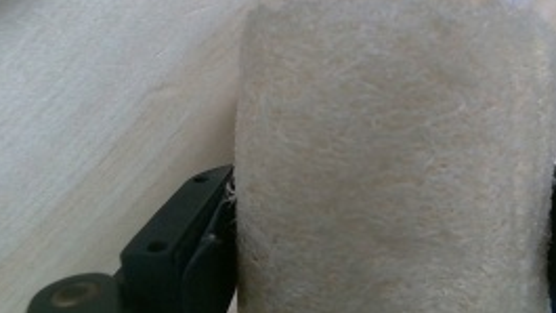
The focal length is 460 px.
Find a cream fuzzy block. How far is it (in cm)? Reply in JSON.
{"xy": [397, 118], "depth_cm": 7.1}
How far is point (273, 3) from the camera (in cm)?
12.6
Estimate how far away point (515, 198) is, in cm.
7.6
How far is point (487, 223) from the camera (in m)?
0.074
